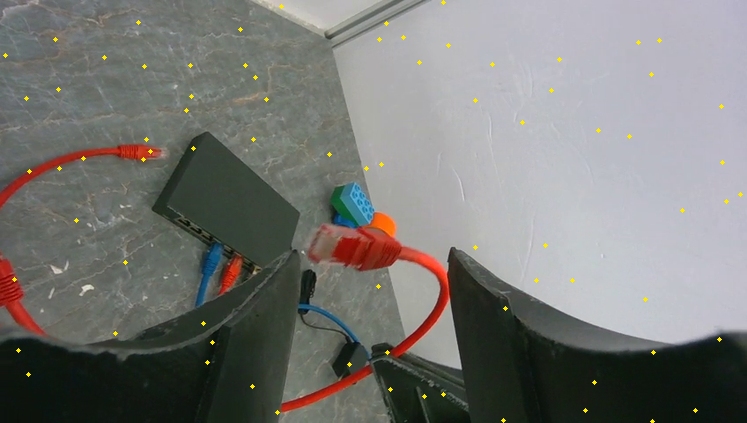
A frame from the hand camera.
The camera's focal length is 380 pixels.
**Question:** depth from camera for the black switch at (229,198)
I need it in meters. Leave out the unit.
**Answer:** 0.414

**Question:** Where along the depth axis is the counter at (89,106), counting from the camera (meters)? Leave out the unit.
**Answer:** 0.332

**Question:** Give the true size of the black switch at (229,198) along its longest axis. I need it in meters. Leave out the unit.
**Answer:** 0.159

